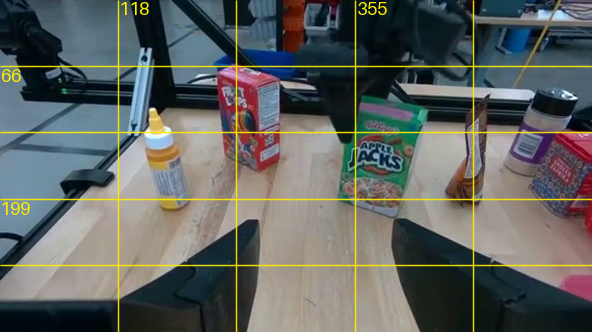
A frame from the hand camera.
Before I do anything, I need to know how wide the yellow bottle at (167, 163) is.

3.3 cm

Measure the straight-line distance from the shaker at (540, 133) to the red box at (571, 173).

7.4 cm

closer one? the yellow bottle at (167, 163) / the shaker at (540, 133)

the yellow bottle

